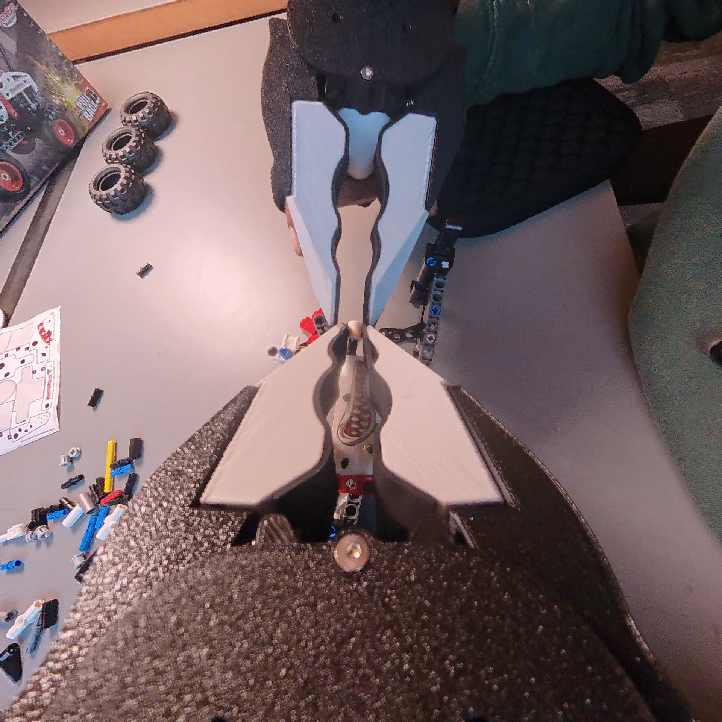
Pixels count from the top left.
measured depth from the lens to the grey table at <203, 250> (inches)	11.9
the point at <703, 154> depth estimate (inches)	6.3
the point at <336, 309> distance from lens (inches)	6.0
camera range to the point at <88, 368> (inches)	11.1
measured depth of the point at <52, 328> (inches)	11.9
